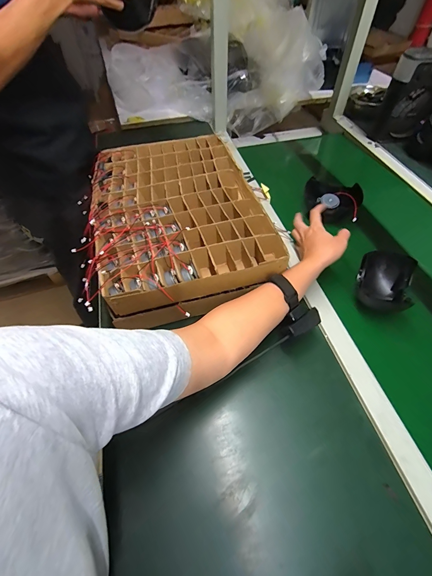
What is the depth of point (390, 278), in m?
0.507
